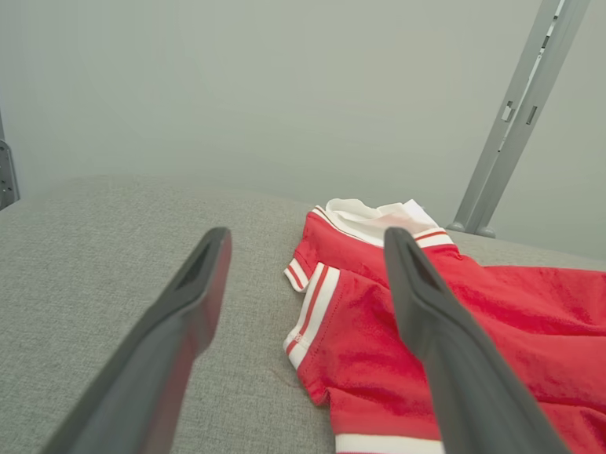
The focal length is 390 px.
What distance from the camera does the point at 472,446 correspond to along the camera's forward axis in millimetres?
59

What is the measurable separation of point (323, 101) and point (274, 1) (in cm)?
19.0

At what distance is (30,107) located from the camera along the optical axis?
74.6 cm

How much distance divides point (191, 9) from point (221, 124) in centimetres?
20.7

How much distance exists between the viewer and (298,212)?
0.45 metres

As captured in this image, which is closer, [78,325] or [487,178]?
[78,325]

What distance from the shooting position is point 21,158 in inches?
31.61

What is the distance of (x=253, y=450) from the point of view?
0.673 feet

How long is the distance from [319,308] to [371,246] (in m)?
0.12

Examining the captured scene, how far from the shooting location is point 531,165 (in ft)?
2.52

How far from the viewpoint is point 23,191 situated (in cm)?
83.6

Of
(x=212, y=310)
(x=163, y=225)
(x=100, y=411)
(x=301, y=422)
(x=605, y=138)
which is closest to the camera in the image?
(x=100, y=411)

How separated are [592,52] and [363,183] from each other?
46.6 cm

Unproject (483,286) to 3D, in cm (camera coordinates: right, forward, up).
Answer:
(15.6, 33.4, -5.2)

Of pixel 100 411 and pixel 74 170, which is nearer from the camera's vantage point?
pixel 100 411

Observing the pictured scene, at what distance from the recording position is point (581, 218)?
2.679 ft

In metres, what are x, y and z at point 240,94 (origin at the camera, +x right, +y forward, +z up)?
(-0.119, 0.722, 0.254)
